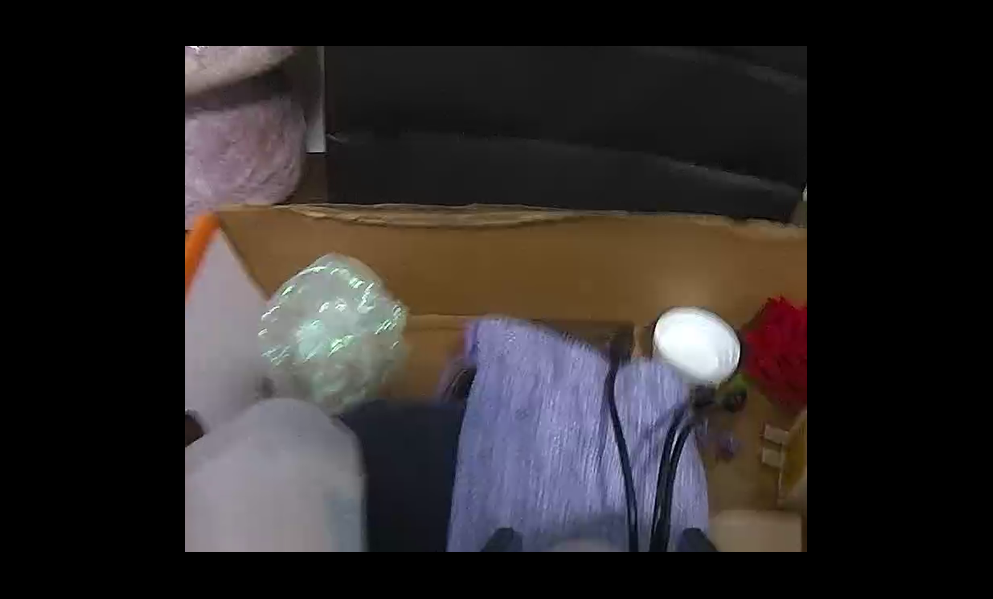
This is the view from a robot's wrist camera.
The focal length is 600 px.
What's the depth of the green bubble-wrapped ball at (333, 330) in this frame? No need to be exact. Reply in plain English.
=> The camera is 8 inches from the green bubble-wrapped ball at (333, 330).
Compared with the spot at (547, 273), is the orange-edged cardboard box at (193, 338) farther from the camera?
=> No
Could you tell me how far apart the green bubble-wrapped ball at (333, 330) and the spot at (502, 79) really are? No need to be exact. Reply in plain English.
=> Roughly 6 inches.
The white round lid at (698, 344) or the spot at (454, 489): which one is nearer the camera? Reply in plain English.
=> The spot at (454, 489) is closer.
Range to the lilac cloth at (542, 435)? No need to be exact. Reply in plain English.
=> Depth: 8 inches.
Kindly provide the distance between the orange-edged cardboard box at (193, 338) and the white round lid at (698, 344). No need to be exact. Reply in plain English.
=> About 8 inches.
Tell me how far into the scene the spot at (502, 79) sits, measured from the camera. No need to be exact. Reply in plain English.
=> Roughly 11 inches.
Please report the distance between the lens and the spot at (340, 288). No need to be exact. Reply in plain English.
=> Depth: 8 inches.
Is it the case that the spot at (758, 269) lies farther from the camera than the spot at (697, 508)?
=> Yes
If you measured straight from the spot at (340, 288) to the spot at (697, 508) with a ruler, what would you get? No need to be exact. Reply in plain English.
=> Approximately 6 inches.
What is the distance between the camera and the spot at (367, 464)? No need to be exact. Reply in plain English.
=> It's about 7 inches away.
